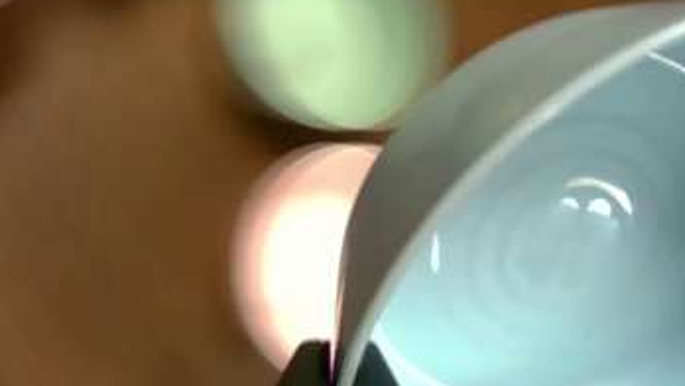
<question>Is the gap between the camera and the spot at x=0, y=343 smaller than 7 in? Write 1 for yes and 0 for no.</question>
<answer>0</answer>
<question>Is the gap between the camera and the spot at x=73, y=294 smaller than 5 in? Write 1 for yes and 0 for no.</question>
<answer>0</answer>
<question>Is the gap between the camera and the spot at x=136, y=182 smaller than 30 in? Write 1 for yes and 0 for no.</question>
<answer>1</answer>
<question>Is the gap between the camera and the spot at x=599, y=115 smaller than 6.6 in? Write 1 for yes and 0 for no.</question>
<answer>1</answer>
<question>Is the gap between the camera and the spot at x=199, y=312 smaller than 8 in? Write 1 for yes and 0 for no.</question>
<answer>0</answer>
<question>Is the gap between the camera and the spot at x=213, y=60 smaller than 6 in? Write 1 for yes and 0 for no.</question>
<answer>0</answer>
